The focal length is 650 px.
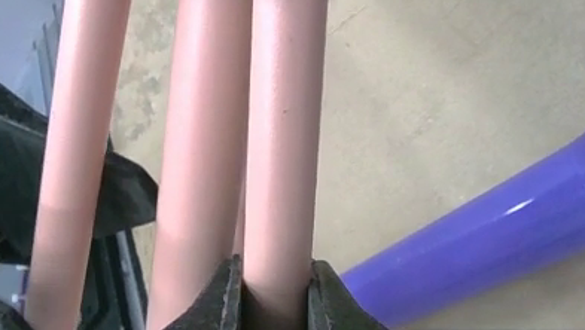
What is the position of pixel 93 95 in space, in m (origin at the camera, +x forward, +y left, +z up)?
(0.130, 0.041, 0.014)

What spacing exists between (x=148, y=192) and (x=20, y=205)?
0.154ft

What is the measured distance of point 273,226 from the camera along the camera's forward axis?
11.6cm

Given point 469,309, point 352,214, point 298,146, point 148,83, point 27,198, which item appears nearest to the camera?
point 298,146

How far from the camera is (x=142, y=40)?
57.2 centimetres

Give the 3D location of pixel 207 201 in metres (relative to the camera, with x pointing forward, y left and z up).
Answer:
(0.127, 0.017, -0.007)

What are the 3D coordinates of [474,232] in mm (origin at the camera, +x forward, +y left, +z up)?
(248, -69, -25)

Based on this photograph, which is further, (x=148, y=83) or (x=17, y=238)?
(x=148, y=83)

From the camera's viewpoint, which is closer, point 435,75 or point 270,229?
point 270,229

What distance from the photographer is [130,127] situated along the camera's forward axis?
560 mm

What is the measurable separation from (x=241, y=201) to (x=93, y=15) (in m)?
0.05

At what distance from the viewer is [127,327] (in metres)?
0.50

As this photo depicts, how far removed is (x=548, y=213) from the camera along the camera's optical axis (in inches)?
8.90

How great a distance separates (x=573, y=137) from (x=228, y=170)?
0.602 feet

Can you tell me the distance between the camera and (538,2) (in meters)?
0.28

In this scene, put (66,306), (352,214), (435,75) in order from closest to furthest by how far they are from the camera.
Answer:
(66,306) < (435,75) < (352,214)

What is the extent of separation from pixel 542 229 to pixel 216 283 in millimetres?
149

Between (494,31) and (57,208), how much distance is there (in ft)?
0.74

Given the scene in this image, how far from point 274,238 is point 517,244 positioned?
148 mm

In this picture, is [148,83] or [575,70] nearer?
[575,70]

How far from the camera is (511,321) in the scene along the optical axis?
269 millimetres

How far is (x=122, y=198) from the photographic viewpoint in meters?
0.16

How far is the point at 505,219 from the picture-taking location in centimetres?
23.8
